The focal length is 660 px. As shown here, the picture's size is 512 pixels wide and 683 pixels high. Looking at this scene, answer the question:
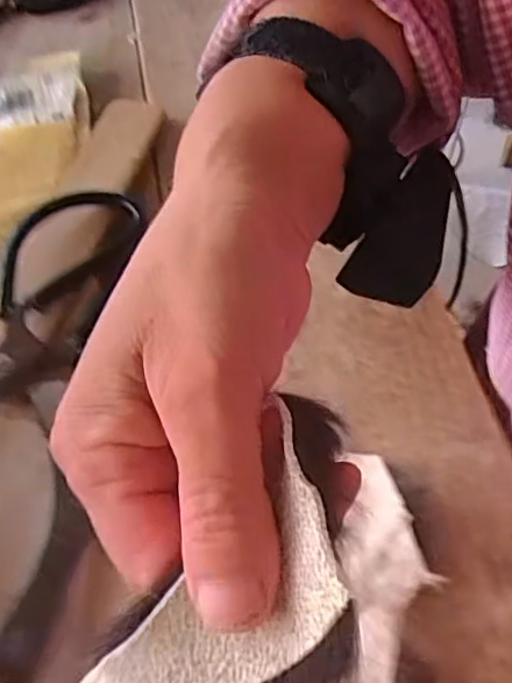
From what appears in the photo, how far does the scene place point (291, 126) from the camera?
20.3cm

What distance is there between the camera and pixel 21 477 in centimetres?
30.6

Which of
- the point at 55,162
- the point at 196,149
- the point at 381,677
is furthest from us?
the point at 55,162

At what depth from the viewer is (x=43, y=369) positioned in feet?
1.091

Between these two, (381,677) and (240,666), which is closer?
(240,666)

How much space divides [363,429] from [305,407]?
0.572ft

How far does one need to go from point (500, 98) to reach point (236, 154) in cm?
13.8

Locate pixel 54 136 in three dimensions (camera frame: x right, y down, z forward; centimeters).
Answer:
(-13.9, -14.1, 44.0)

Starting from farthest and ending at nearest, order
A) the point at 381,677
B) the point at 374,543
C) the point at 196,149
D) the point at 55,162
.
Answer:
1. the point at 55,162
2. the point at 374,543
3. the point at 381,677
4. the point at 196,149

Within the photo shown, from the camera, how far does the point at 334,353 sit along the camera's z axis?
0.364 meters

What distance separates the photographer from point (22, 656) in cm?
26.9

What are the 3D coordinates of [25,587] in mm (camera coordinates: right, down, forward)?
(-98, 103, 285)

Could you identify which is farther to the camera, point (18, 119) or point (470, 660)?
point (18, 119)

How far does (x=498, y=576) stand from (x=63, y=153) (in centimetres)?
35.3

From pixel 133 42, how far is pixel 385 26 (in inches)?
14.08

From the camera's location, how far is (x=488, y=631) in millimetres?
292

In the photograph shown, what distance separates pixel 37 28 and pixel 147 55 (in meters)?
0.100

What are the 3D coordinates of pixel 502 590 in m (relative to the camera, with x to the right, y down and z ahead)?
(0.106, 0.107, 0.300)

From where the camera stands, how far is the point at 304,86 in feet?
0.687

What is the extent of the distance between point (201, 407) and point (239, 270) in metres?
0.039

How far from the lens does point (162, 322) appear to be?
0.166m

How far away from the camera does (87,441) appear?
0.168m

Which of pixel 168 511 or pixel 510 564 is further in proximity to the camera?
pixel 510 564
